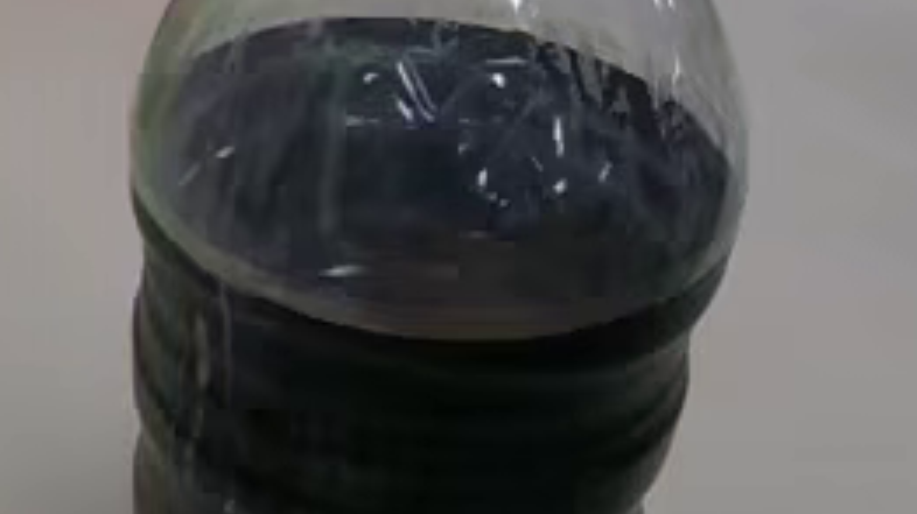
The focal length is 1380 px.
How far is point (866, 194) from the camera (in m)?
0.368
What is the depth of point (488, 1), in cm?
12.8
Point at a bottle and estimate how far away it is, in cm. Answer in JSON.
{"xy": [432, 201], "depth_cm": 12.8}
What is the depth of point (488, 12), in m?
0.128
